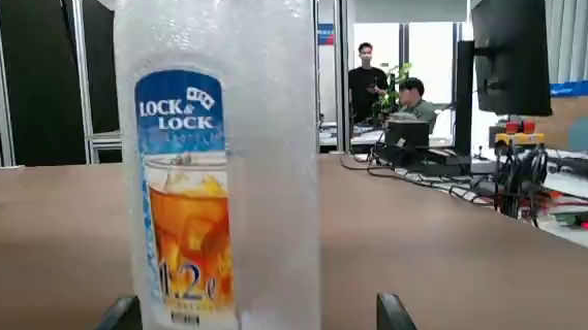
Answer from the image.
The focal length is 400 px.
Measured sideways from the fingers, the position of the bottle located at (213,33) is 1.7 cm to the left.
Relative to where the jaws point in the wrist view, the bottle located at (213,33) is 10.1 cm up.
